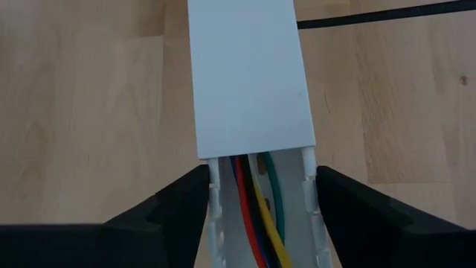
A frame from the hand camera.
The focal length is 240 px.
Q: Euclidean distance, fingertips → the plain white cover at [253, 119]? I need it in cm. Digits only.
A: 2.6
